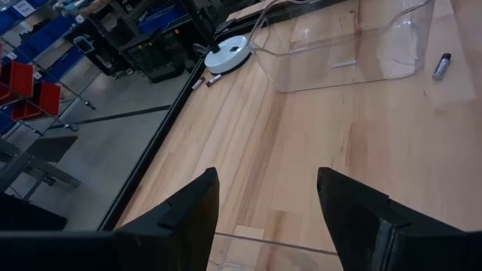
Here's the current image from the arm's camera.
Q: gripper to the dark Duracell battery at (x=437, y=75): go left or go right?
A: Should be right.
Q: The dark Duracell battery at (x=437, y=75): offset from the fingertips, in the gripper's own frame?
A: It's 24.6 cm right, 2.4 cm up and 23.0 cm forward in the gripper's frame.
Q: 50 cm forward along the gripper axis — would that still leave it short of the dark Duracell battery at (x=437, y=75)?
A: No
